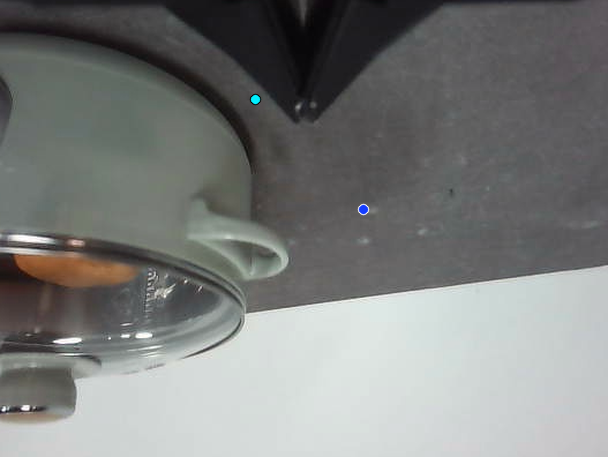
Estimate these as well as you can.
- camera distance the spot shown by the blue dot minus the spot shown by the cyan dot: 16 cm
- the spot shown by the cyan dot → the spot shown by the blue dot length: 20 cm
